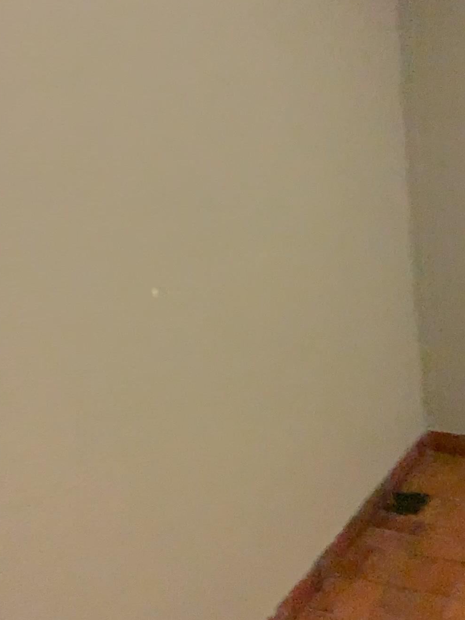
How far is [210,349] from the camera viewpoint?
1962 millimetres

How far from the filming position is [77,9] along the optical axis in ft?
4.92

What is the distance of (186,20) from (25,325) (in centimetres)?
90

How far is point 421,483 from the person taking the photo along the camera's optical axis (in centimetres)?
297

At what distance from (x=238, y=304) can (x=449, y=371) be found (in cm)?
146

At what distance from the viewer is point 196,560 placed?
1.93m

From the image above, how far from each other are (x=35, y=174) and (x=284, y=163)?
105cm

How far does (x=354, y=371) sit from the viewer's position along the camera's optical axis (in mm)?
2819

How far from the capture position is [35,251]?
1.43 metres

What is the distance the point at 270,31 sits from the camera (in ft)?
7.25

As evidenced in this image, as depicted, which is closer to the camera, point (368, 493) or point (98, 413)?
point (98, 413)

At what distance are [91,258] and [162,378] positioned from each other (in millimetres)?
366

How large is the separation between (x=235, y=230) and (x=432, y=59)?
139 cm

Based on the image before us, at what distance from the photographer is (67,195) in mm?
1496

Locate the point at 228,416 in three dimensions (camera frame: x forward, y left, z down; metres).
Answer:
(2.05, 0.01, 0.29)

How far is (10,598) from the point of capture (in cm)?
141

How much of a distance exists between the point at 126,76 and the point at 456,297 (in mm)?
1919

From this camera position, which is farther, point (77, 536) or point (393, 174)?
point (393, 174)

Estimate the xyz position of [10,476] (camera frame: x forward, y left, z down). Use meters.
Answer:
(1.39, 0.40, 0.30)

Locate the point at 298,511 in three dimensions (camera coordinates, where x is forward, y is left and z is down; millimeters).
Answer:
(2437, -214, 646)
